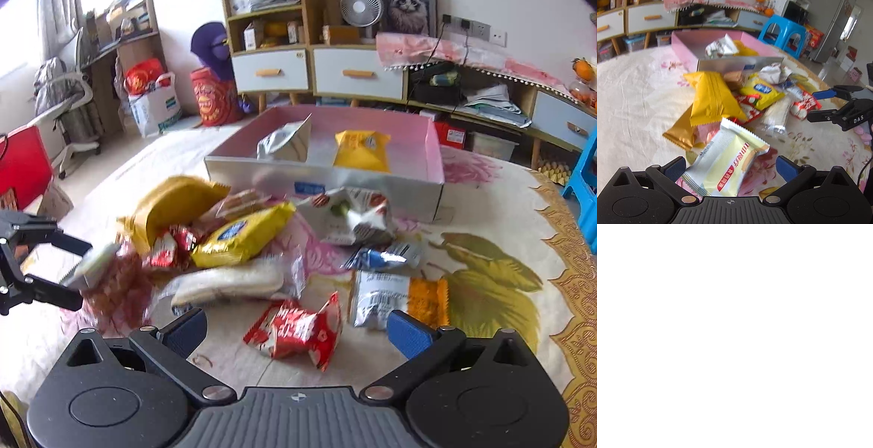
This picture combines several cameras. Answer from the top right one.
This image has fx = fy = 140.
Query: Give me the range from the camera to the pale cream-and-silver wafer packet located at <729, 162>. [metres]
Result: Around 0.130 metres
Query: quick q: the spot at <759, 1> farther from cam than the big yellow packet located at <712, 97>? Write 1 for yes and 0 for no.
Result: 1
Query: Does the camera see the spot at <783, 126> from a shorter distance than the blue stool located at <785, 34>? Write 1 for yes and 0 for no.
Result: 1
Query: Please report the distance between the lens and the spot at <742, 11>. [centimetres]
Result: Around 107.2 centimetres
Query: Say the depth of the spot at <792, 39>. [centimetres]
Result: Around 165.4 centimetres
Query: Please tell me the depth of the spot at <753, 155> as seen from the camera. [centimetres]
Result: Around 13.6 centimetres
